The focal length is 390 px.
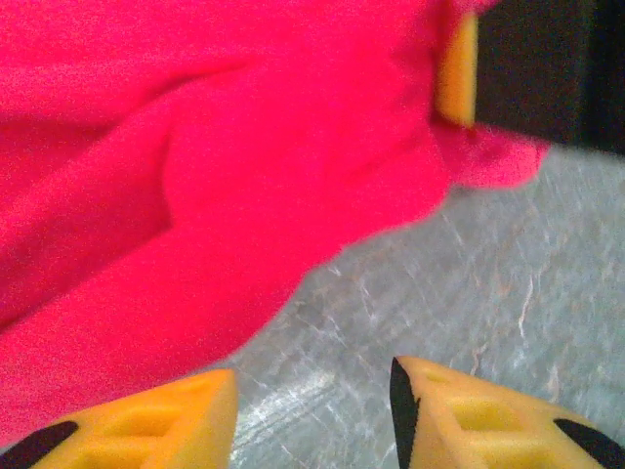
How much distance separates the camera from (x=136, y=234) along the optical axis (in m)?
0.136

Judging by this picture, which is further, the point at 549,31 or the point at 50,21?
the point at 50,21

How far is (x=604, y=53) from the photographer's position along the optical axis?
0.101 m

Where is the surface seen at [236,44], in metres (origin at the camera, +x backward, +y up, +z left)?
(-0.164, 0.082, 0.030)

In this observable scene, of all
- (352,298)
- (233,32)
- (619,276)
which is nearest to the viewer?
(233,32)

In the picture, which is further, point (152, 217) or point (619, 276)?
point (619, 276)

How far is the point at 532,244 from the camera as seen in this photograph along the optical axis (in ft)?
0.875

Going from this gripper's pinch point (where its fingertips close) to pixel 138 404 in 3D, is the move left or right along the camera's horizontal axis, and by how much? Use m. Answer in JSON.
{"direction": "left", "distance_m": 0.033}

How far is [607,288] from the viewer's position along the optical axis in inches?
12.17

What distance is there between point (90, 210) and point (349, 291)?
119 millimetres

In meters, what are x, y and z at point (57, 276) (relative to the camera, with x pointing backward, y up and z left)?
(-0.126, -0.013, 0.083)

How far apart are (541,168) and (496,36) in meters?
0.197

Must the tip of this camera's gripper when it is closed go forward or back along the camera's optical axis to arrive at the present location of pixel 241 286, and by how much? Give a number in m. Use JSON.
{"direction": "forward", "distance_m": 0.047}

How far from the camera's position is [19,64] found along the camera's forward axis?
128mm

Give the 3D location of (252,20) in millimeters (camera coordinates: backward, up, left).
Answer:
(-168, 95, 24)

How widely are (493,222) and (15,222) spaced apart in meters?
0.249

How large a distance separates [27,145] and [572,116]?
0.169 meters

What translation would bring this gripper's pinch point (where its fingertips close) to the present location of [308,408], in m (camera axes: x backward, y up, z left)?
(-0.081, -0.044, 0.001)

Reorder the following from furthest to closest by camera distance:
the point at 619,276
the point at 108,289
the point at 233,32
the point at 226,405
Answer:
the point at 619,276, the point at 233,32, the point at 108,289, the point at 226,405

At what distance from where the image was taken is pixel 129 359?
126 mm

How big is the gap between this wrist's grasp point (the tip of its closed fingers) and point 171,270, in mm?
66

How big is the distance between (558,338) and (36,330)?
30.7 cm

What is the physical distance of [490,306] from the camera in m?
0.240

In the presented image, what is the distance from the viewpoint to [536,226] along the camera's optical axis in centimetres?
27.1

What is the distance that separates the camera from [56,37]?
0.134m

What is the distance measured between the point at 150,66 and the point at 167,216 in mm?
57

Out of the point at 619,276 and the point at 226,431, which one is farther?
the point at 619,276
